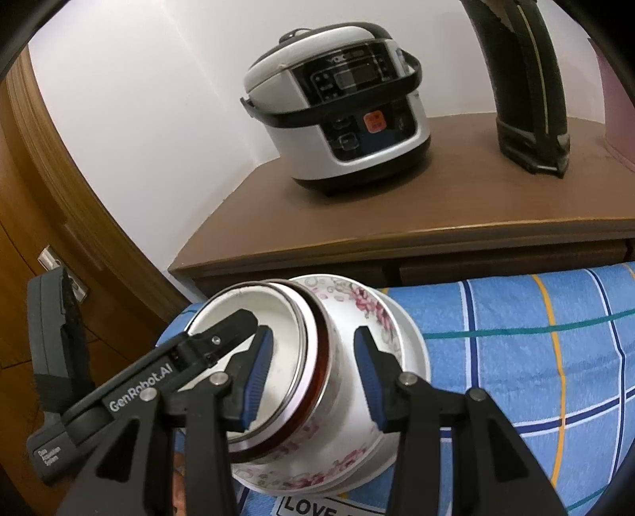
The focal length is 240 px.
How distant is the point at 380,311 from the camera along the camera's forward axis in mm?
158

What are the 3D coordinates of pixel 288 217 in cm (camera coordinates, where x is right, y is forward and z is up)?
(-2.9, 31.3, 7.0)

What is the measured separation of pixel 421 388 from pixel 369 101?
0.236m

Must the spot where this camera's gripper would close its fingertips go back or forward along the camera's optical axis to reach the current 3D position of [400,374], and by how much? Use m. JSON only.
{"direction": "back", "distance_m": 0.054}

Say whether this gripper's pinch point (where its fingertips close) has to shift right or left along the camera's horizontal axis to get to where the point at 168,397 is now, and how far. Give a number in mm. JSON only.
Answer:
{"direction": "left", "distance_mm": 50}

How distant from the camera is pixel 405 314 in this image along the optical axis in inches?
7.39

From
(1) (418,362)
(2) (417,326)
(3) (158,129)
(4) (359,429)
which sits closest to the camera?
(4) (359,429)

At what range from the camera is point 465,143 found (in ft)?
0.896

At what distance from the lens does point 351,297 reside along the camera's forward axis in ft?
0.614

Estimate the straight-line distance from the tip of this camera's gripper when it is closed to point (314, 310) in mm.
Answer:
16

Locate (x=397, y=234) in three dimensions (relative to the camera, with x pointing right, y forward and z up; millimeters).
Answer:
(77, 206, 33)

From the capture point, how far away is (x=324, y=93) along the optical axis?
0.615ft

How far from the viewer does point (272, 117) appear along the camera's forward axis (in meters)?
0.216

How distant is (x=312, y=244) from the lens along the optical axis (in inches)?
9.79

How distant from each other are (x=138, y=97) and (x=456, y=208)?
22.30 inches

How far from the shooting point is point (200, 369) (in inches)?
3.99

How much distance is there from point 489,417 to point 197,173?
56.4cm

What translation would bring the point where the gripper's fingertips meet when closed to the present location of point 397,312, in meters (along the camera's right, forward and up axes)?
(0.072, 0.066, 0.002)

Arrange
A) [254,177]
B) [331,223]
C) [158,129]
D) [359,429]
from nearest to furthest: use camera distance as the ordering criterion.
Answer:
[359,429]
[331,223]
[158,129]
[254,177]

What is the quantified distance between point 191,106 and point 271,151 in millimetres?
249

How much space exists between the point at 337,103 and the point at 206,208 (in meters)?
0.385

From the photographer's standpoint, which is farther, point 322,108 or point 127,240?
point 127,240

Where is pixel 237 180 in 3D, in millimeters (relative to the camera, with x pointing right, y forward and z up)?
(-184, 560, 228)

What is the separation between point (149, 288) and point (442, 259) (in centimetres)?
42.7

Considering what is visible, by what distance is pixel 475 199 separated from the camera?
190mm

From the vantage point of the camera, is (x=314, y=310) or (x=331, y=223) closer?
(x=314, y=310)

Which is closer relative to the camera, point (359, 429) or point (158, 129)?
point (359, 429)
